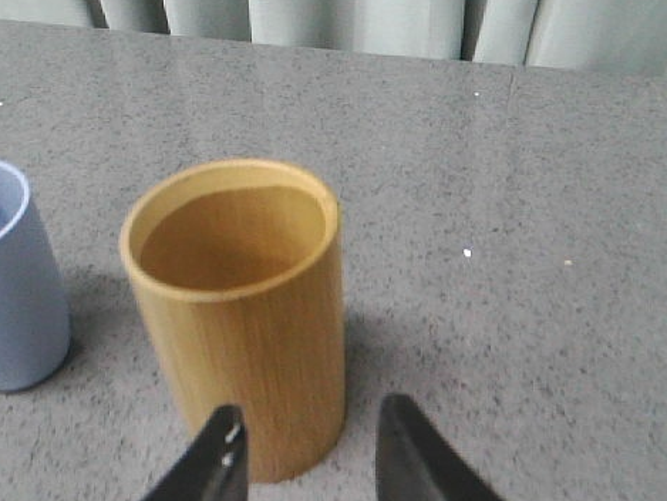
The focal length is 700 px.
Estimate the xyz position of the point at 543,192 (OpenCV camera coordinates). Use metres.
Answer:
(0.139, -0.038, 0.470)

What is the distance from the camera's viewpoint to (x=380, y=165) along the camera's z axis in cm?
49.8

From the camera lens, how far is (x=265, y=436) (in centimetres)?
29.1

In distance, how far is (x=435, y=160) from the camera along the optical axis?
1.644 ft

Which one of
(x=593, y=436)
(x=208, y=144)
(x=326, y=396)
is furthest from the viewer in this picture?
(x=208, y=144)

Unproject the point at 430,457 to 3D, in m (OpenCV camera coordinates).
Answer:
(0.012, 0.027, 0.091)

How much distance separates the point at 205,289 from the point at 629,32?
433 millimetres

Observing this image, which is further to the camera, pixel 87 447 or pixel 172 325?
pixel 87 447

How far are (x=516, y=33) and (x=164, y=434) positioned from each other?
420 mm

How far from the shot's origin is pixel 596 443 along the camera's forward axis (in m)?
0.333

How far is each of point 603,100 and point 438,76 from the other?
0.128 metres

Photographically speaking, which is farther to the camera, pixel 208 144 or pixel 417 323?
pixel 208 144

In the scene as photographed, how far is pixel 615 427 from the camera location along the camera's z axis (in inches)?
13.34

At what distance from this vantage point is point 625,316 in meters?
0.390

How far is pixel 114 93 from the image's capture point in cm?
58.2

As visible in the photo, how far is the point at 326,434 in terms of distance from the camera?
315 mm

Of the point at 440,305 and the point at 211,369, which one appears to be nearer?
the point at 211,369

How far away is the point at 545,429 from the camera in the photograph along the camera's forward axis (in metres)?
0.339

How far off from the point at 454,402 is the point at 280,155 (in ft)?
0.775

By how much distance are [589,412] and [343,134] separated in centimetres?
27.2

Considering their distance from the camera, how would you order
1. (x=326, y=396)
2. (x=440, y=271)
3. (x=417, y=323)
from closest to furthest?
(x=326, y=396) < (x=417, y=323) < (x=440, y=271)

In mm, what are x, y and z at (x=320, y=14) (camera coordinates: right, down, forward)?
(-12, -210, 632)

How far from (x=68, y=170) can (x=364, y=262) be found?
0.772ft
